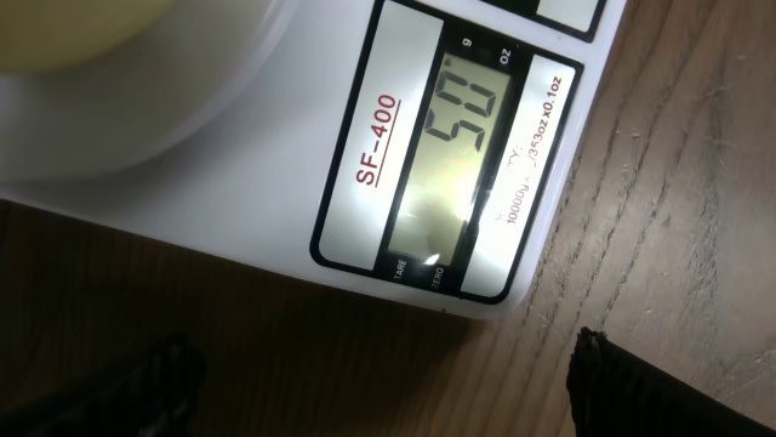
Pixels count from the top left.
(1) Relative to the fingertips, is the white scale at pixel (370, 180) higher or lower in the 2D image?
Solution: higher
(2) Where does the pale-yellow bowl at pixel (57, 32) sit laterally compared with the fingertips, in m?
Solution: left 0.062
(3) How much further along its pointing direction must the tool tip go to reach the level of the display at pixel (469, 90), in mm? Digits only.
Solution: 33
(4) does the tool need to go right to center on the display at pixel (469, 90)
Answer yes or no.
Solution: yes
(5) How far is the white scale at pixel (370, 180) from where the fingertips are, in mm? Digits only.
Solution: 44
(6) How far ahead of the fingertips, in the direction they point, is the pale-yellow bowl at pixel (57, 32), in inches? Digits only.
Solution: 0.4
